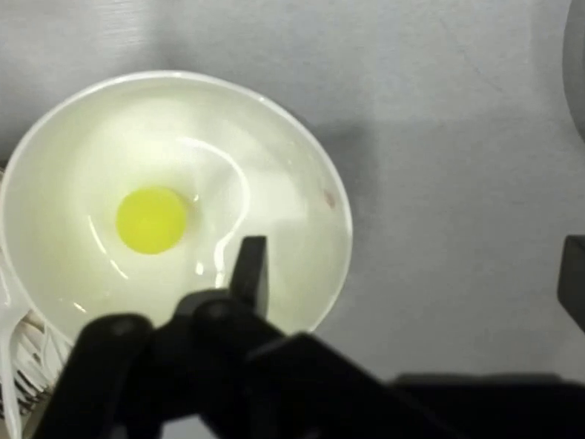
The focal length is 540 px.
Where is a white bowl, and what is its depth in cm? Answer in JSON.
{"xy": [171, 129], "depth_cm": 32.0}
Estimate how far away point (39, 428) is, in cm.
8.4
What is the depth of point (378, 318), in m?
0.394
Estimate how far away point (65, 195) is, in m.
0.313
